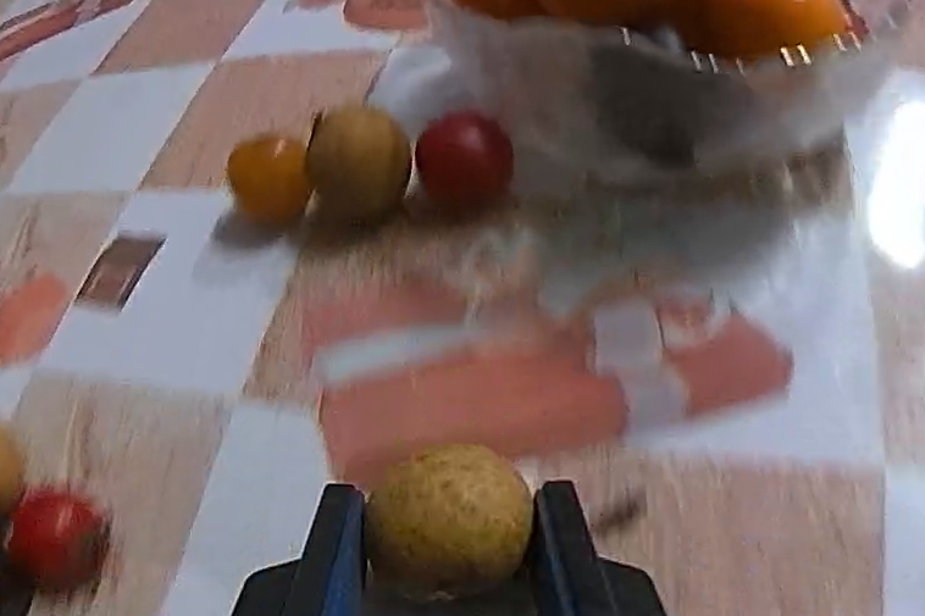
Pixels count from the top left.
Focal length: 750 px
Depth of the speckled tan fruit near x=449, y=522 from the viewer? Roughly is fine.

About 0.11 m

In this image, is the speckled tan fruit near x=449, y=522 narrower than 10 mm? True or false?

False

